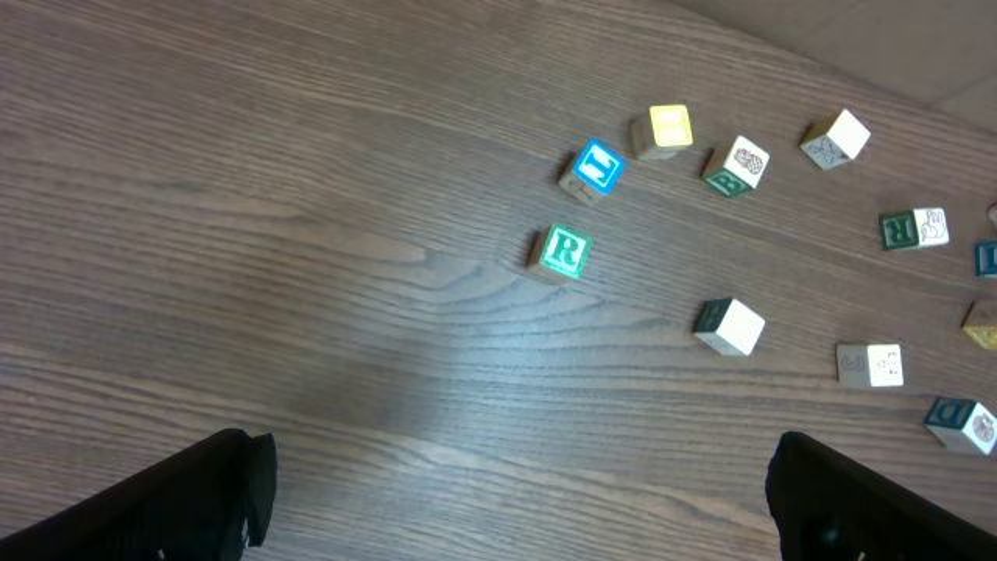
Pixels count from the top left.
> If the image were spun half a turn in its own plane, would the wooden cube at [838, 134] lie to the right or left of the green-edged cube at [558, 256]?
Left
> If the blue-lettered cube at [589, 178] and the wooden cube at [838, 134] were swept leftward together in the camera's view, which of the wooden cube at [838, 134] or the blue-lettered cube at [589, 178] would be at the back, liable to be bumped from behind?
The wooden cube
